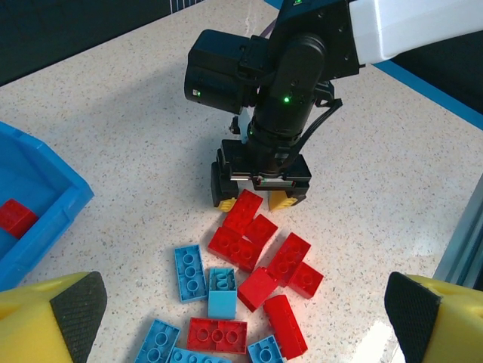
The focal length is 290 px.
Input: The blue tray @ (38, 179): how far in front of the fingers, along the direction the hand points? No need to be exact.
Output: Approximately 28 centimetres.
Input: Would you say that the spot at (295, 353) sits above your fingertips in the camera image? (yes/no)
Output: No.
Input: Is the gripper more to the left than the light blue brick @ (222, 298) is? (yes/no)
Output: No.
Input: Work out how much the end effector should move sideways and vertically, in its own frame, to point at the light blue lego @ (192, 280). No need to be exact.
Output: Move the gripper 6 centimetres to the left and 19 centimetres down.
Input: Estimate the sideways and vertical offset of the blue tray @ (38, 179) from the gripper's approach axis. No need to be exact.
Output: In the end effector's frame, pointing the fingers straight at the blue tray @ (38, 179) calls for a shift of 28 centimetres to the left and 10 centimetres down.
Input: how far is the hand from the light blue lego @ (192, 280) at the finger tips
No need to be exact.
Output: I estimate 27 centimetres.
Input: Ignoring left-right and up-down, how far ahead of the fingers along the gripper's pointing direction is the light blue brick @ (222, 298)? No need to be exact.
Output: The light blue brick @ (222, 298): 16 centimetres.
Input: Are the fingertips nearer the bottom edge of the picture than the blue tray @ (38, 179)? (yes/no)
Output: Yes.
